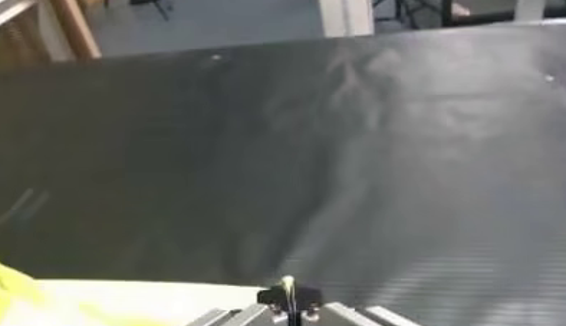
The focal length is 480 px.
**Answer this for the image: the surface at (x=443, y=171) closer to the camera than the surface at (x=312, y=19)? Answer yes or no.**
yes

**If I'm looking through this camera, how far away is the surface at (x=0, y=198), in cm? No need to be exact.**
It's roughly 34 centimetres from the lens.

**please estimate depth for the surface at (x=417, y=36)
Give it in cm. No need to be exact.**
Around 43 centimetres.

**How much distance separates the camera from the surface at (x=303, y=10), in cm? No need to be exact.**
Roughly 281 centimetres from the viewpoint.

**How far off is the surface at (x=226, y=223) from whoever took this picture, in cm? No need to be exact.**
I'd say 28 centimetres.

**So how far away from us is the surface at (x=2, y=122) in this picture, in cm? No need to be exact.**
The surface at (x=2, y=122) sits about 45 centimetres away.

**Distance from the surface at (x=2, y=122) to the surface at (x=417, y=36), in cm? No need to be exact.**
About 40 centimetres.

